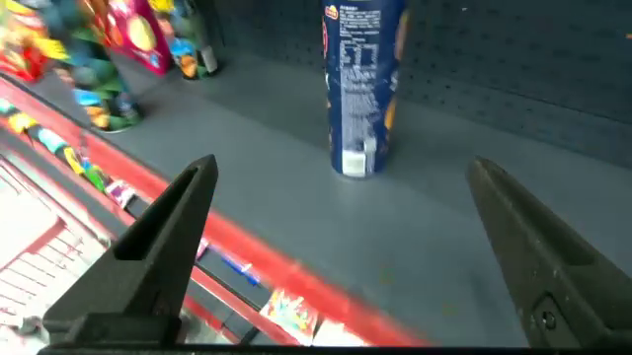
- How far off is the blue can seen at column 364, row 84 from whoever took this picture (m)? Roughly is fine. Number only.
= 0.25
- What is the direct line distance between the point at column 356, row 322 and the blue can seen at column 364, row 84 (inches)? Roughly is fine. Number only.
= 8
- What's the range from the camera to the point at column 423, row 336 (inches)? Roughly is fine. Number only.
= 10
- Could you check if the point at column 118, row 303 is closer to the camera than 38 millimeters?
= no
